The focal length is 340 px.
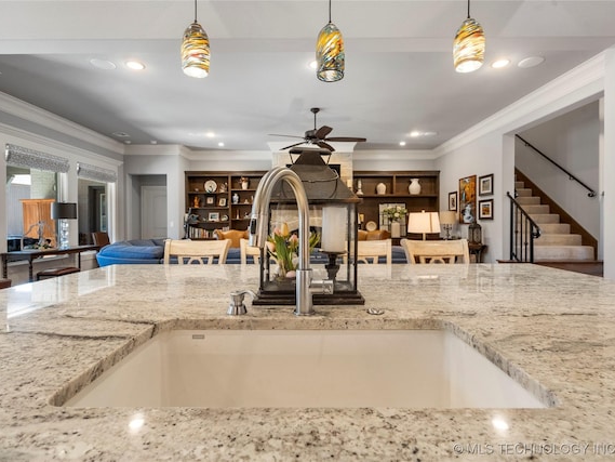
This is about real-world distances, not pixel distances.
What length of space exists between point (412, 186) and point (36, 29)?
21.7 ft

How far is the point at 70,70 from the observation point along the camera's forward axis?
11.3 ft

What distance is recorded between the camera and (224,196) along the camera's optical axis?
7716mm

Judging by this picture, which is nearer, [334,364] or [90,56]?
[334,364]

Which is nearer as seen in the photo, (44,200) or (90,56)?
(90,56)

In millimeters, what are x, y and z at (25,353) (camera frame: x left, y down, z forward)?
(497, 215, 598)

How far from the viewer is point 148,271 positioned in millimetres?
1605

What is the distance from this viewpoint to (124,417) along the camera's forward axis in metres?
0.41

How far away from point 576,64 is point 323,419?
442 cm

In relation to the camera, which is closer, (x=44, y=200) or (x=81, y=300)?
(x=81, y=300)

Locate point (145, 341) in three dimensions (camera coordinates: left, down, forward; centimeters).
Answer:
(35, 23, 72)

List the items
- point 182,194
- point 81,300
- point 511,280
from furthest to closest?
point 182,194 > point 511,280 > point 81,300

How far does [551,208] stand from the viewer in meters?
5.94

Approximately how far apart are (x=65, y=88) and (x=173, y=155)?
3.00m

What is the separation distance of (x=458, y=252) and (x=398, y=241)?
539cm

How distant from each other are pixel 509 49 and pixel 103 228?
6911 millimetres

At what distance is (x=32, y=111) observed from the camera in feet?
15.1

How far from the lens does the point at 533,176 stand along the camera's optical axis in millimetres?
6280

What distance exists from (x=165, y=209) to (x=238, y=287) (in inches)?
291

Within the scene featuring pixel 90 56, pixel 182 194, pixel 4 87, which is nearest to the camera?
pixel 90 56

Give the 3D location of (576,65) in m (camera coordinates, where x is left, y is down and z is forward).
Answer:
(-2.69, -1.65, 3.43)

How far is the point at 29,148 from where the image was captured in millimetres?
4626

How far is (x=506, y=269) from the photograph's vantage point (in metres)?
1.62
